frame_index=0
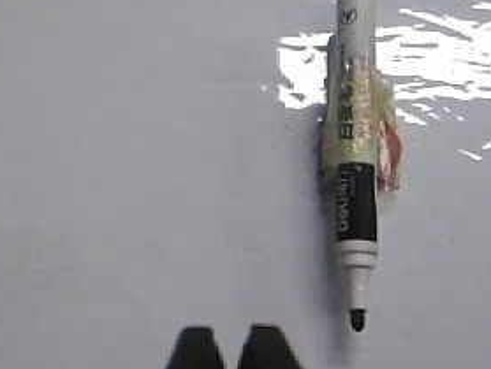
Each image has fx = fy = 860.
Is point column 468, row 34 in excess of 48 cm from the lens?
No

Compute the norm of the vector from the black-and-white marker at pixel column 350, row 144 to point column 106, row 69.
I'd say 10.5 cm.

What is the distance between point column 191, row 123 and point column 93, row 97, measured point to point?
Roughly 4.0 cm in a straight line.

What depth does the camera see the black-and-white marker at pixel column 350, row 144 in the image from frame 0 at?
It's roughly 30.6 cm from the lens.

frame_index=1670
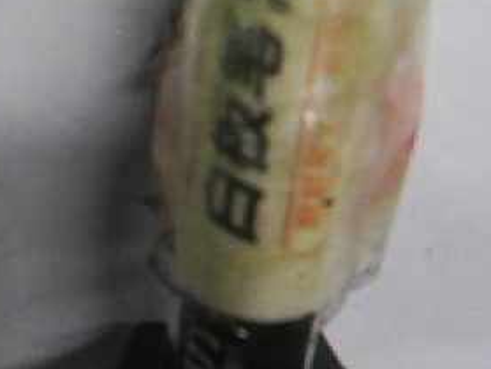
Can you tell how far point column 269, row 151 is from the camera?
Its depth is about 7.7 cm.

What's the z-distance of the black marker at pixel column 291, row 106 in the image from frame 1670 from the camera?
Close to 7.5 cm.

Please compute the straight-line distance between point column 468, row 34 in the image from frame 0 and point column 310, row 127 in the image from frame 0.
Just about 7.8 cm.

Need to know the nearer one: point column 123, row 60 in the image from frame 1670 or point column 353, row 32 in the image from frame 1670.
Pretty sure it's point column 353, row 32 in the image from frame 1670.

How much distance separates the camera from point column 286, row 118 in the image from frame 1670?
7.5 cm from the camera.

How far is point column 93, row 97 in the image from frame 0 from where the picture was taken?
The depth is 33.8 cm.

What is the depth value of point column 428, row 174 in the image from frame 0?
33.1 cm, roughly.

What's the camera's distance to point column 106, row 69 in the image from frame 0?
Roughly 34.3 cm.

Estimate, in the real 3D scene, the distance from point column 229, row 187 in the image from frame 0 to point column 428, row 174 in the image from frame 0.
About 7.6 cm, straight-line.

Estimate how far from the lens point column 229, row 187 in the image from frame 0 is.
I'd say 32.7 cm.

